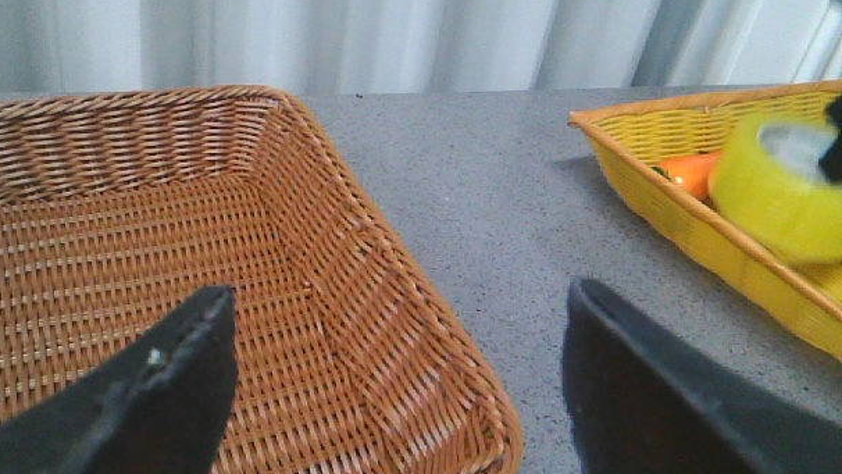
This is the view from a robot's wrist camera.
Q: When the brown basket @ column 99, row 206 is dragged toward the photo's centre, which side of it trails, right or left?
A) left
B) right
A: A
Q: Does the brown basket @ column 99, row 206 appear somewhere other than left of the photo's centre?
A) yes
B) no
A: B
